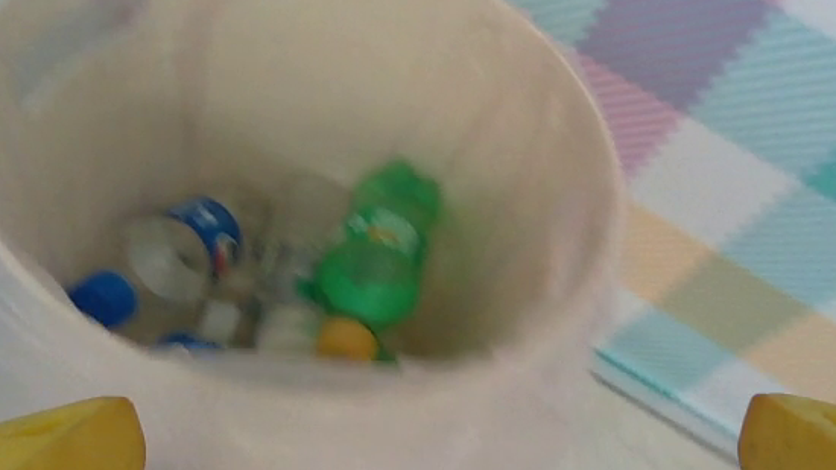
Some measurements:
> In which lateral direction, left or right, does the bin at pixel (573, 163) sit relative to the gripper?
right
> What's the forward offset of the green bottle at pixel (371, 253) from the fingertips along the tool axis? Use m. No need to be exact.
about 0.23 m
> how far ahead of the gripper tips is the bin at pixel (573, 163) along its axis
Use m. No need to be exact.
about 0.21 m
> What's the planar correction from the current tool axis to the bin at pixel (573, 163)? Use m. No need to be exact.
right: 0.07 m, down: 0.04 m
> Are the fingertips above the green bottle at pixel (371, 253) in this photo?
no
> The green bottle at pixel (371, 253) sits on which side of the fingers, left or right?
left
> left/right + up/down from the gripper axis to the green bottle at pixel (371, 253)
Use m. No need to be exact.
left: 0.04 m, down: 0.11 m
